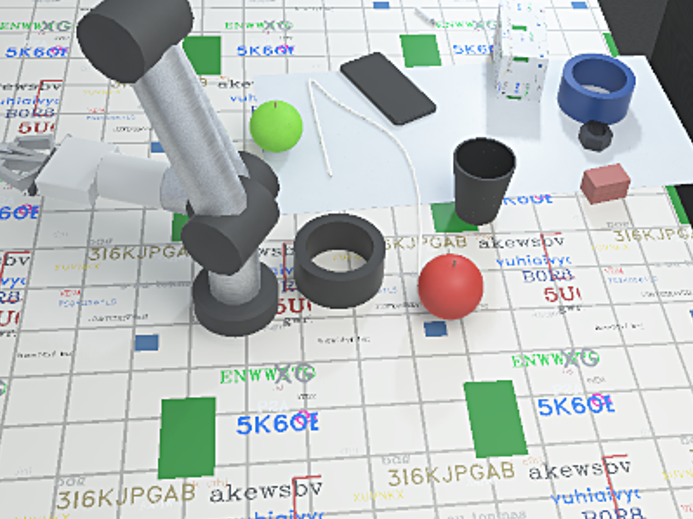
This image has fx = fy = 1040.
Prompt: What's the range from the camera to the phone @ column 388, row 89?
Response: about 55.7 inches

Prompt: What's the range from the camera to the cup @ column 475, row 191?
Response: about 47.5 inches

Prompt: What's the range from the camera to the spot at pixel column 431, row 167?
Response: about 52.2 inches

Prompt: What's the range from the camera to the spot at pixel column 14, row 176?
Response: about 45.5 inches

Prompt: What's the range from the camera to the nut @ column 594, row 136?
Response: about 53.0 inches

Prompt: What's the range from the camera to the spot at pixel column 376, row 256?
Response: about 45.5 inches

